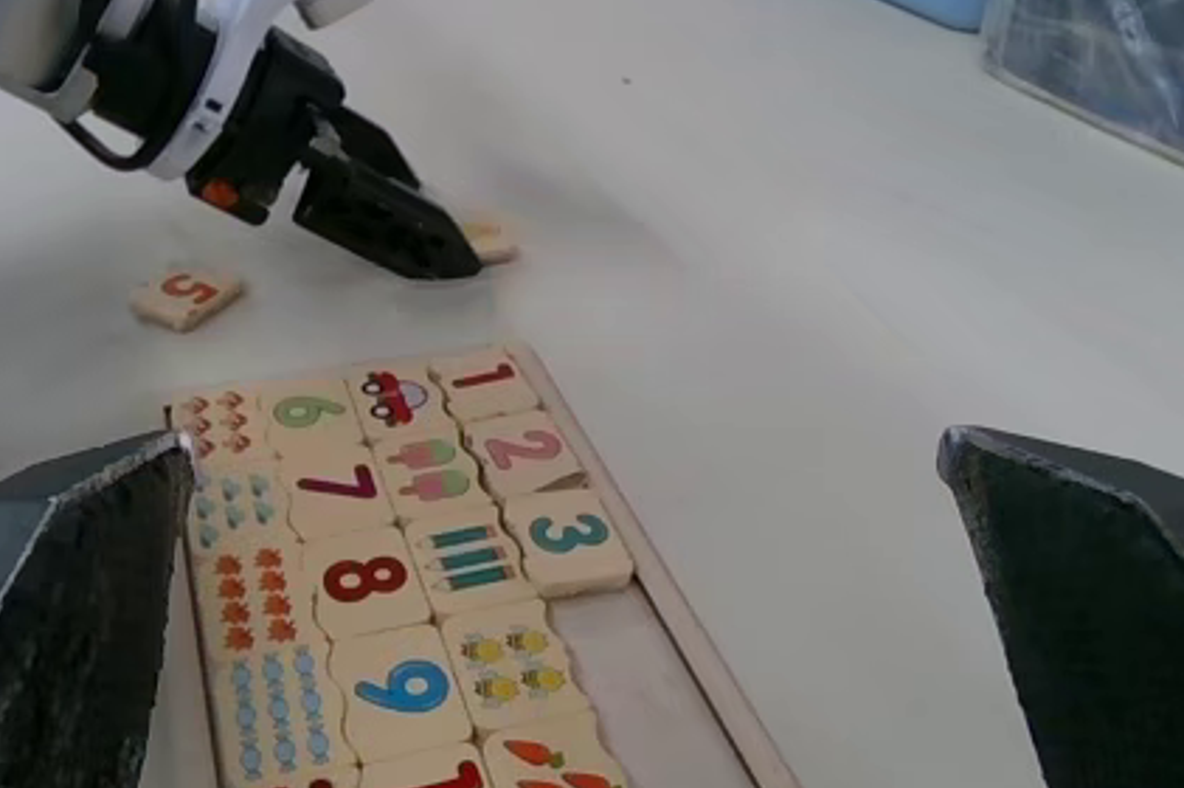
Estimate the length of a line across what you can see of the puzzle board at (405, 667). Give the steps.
Physical size ~ 12.8 cm
Edges: (176, 737), (677, 586)
Size in the image = sqrt((677 - 176)**2 + (737 - 586)**2) = 523 px
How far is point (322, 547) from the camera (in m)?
0.289
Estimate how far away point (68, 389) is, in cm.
35.2
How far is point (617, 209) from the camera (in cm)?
45.7
